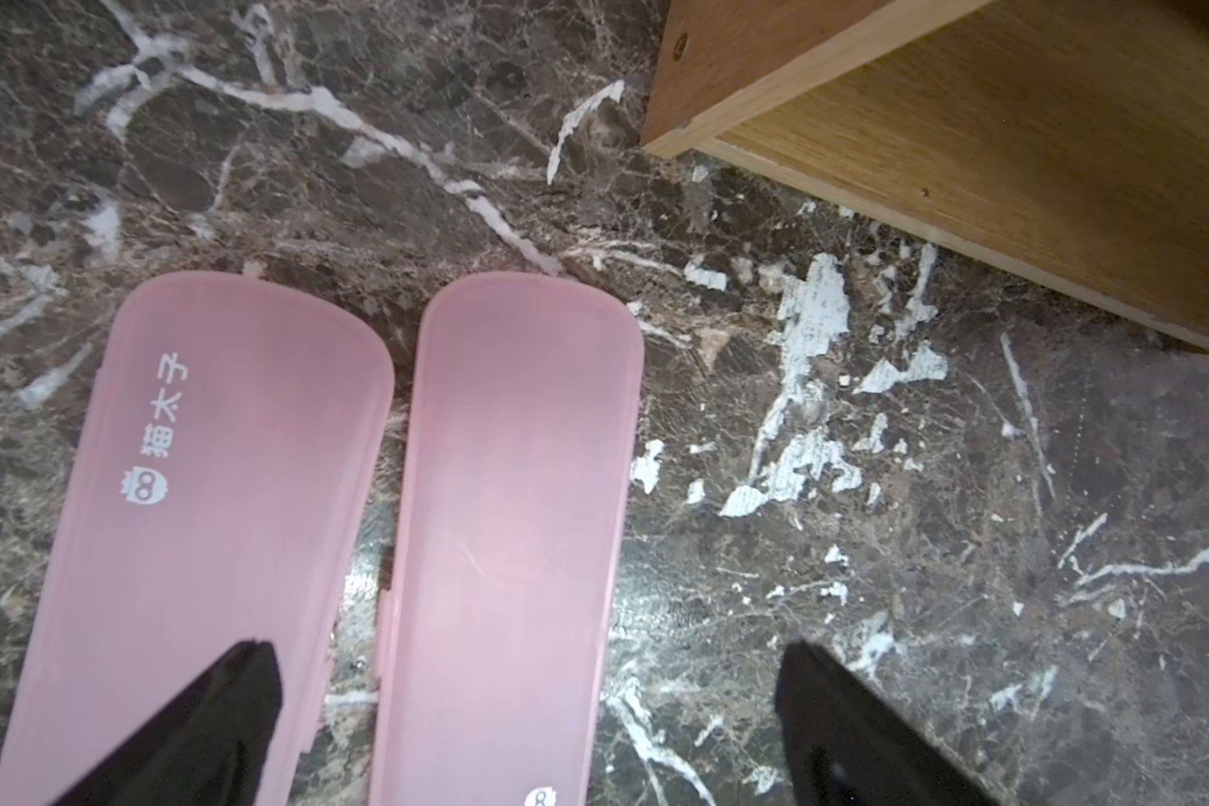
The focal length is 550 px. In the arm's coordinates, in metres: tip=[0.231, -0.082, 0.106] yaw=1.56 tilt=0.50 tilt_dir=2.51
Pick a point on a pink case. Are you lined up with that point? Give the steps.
Pink case: pixel (201, 548)
Spot straight below the gripper: (449, 519)
Error right in the picture ≈ -0.067 m
Error up in the picture ≈ -0.001 m
Picture right, in the arm's axes = (cos(yaw), sin(yaw)) = (cos(1.56), sin(1.56)) = (0.011, 1.000)
Picture up, in the arm's axes = (-sin(yaw), cos(yaw)) = (-1.000, 0.011)
Move = error right * picture right + error up * picture up = -0.067 * (0.011, 1.000) + (-0.001) * (-1.000, 0.011) = (0.000, -0.067) m
Target = tip + move = (0.231, -0.082) + (0.000, -0.067) = (0.231, -0.149) m
Distance to move = sqrt(0.000^2 + (-0.067)^2) = 0.067 m
Lined up (within 0.02 m)? 0.067 >= 0.02, so no
